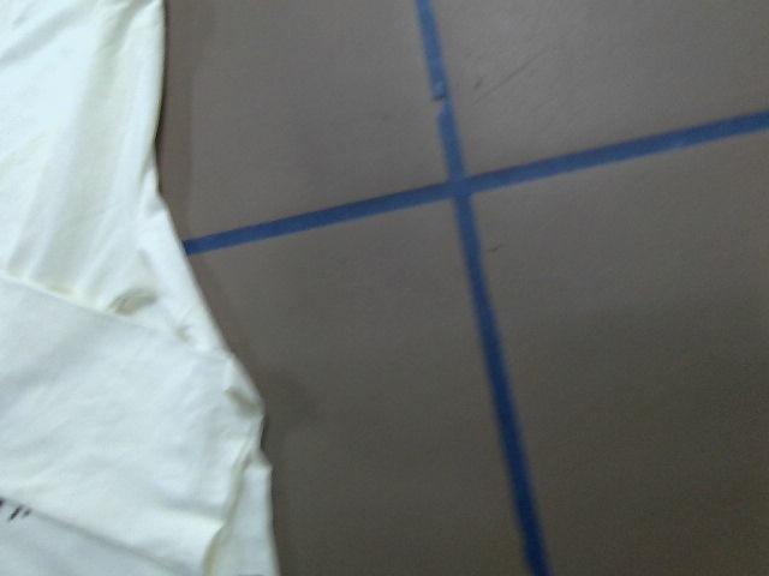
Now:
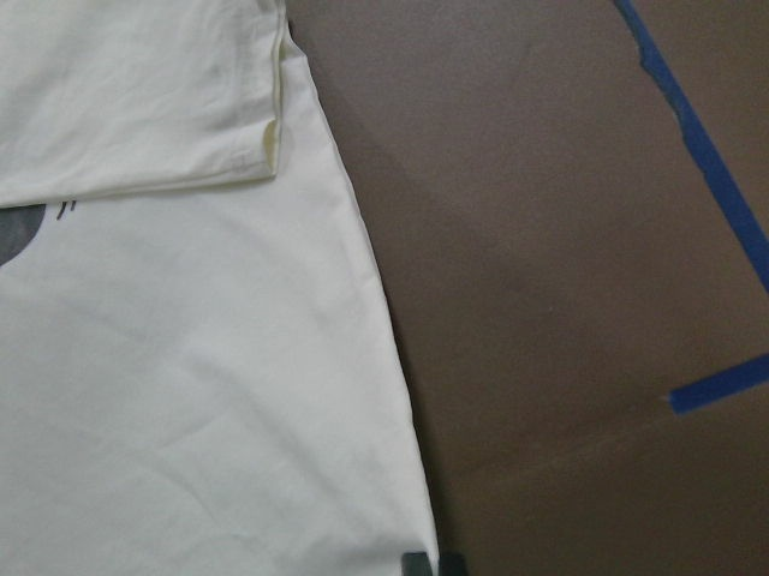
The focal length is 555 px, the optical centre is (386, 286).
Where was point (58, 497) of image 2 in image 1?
out of view
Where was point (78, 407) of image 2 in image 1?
out of view
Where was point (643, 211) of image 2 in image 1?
out of view
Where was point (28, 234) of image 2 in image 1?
out of view
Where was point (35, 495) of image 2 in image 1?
out of view
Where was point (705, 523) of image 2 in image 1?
out of view
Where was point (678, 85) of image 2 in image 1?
out of view
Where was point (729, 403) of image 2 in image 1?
out of view
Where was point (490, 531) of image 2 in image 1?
out of view
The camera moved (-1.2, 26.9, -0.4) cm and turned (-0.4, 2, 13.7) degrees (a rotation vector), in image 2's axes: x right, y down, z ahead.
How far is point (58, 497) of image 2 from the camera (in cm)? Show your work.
Same point in image 1: out of view, so can't triangulate
Depth ≈ 28.1 cm
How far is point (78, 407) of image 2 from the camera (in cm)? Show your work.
Same point in image 1: out of view, so can't triangulate
Depth ≈ 29.2 cm
